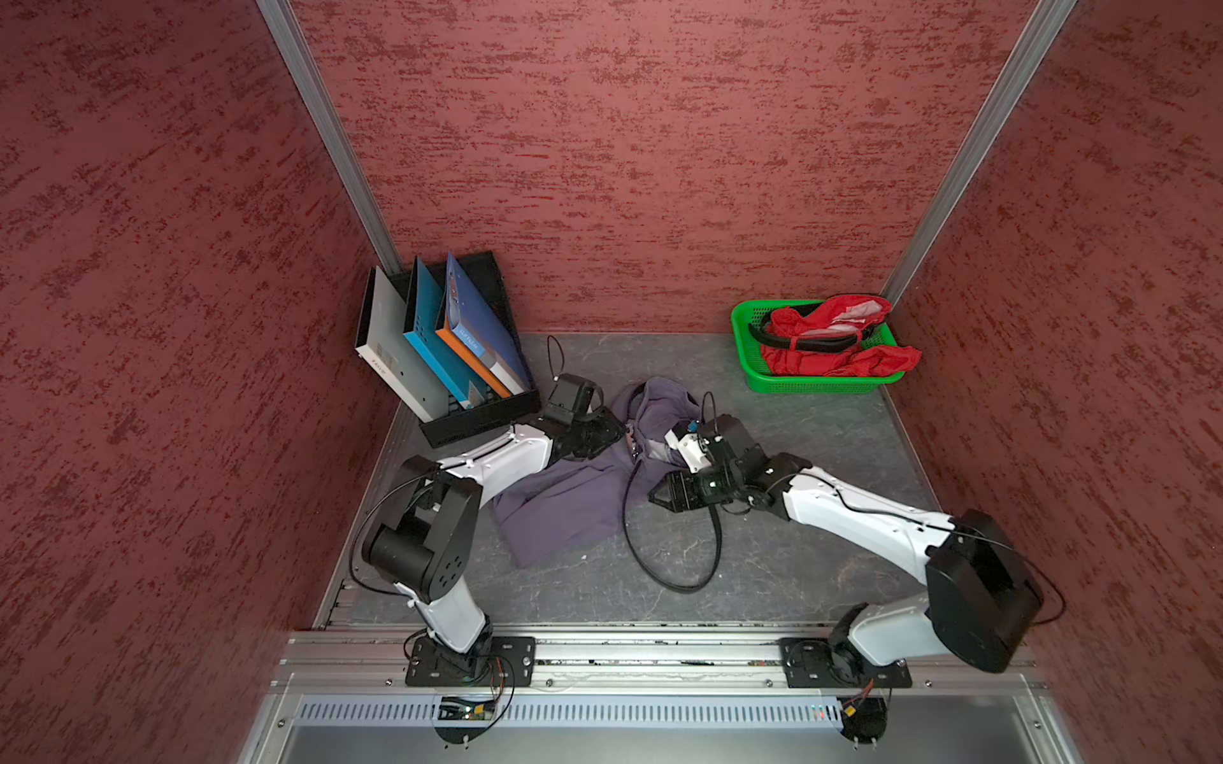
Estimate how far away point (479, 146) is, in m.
0.881
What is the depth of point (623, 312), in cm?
121.9
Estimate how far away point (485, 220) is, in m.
1.001
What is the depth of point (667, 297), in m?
1.169
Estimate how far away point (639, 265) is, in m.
1.094
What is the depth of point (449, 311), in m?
0.854
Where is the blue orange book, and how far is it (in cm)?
(470, 332), 84.4 cm
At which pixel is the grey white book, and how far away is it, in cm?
(382, 344), 82.7 cm
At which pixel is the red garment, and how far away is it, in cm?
(779, 321), 119.3 cm
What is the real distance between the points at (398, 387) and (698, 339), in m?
0.727
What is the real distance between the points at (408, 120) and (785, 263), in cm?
84.0
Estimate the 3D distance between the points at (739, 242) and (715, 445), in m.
0.573
